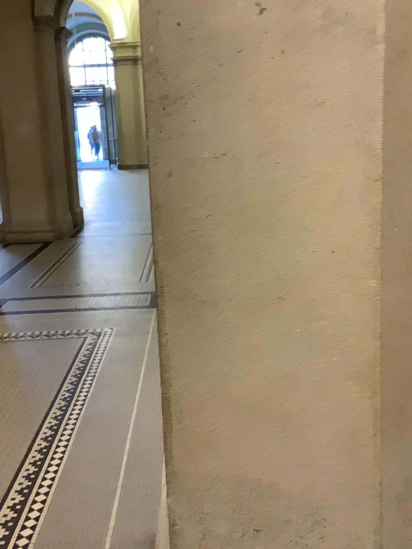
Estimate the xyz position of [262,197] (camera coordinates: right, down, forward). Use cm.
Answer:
(13, -18, 149)

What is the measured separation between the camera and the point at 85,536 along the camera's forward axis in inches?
104

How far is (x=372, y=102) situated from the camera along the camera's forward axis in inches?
56.9

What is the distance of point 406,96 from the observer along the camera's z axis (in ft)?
5.23

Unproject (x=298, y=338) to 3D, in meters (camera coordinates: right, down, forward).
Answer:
(0.22, 0.15, 1.57)

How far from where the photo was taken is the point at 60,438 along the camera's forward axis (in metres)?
3.45

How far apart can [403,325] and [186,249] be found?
64 centimetres

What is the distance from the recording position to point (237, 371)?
5.22 feet

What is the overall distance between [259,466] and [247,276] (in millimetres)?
486

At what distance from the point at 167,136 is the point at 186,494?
2.91 ft

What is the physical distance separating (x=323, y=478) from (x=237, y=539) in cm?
27

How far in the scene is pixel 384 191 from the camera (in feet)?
5.32

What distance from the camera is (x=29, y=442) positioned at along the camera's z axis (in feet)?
11.3

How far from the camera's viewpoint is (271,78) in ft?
4.70

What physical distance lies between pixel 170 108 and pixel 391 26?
56 centimetres

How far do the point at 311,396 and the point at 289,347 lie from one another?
5.4 inches

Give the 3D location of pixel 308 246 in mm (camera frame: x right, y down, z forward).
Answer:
(239, -66, 1521)

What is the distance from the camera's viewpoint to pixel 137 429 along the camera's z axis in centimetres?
353
